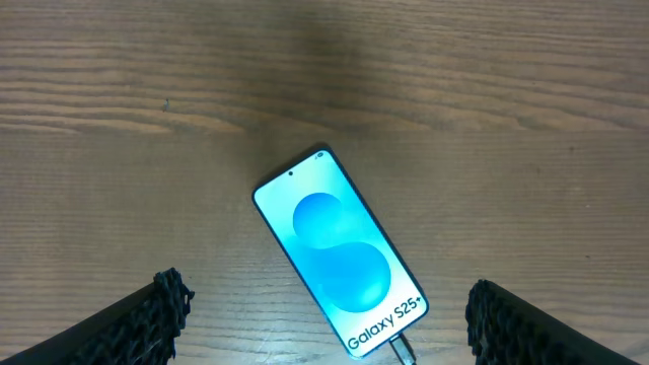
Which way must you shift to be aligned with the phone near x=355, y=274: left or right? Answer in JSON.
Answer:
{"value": "right"}
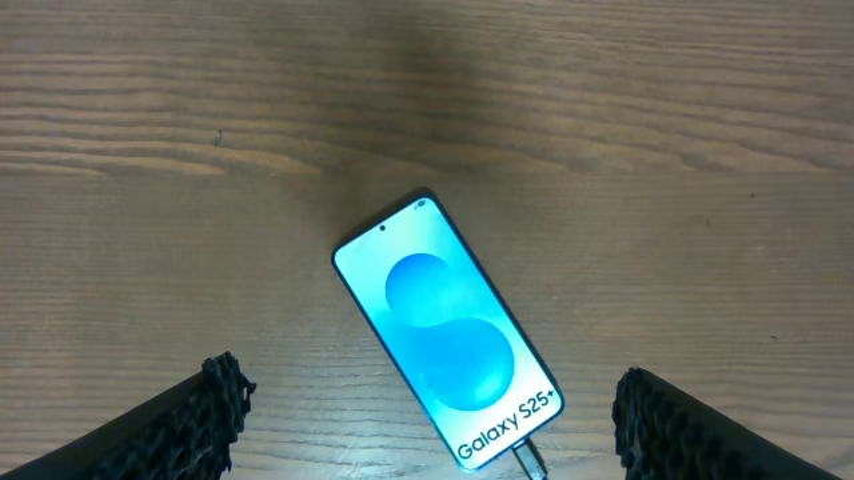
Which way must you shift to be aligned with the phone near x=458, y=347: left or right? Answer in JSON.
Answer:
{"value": "right"}
